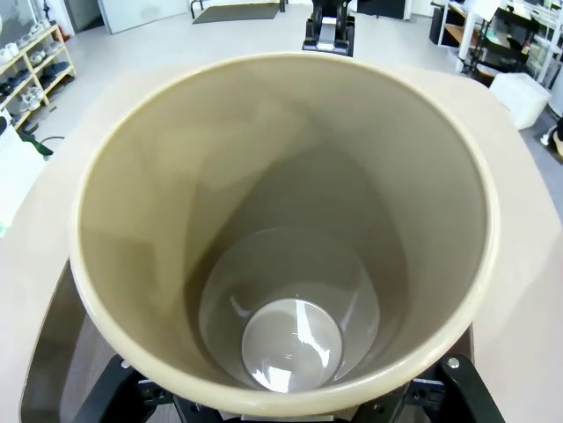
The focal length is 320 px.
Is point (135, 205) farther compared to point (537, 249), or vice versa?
point (537, 249)

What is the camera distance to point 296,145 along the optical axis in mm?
123

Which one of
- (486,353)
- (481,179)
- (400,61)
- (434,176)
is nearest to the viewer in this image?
(481,179)

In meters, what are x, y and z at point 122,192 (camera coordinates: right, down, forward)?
(-0.049, -0.008, 0.087)

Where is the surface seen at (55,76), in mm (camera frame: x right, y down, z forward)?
(-2124, -1314, 2192)

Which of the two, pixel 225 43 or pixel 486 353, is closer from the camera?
pixel 486 353

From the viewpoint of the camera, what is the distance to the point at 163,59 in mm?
2298

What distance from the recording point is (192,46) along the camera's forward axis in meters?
2.400

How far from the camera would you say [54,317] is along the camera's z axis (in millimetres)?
181

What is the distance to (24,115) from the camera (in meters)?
1.913

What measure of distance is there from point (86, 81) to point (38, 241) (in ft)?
9.215

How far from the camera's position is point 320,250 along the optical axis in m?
0.148

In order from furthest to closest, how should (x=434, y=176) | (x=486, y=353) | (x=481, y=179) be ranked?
(x=486, y=353), (x=434, y=176), (x=481, y=179)

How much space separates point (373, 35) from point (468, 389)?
3.042m

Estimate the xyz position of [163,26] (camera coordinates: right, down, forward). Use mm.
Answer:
(-1333, -2084, 2862)

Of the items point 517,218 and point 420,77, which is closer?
point 517,218

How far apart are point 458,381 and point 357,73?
0.105 meters

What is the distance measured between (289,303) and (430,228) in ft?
0.268

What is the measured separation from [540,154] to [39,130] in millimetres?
3571

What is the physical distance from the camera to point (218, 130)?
111mm

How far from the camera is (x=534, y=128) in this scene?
5.639ft

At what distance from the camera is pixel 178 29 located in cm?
273.0

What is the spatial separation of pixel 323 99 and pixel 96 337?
216 millimetres
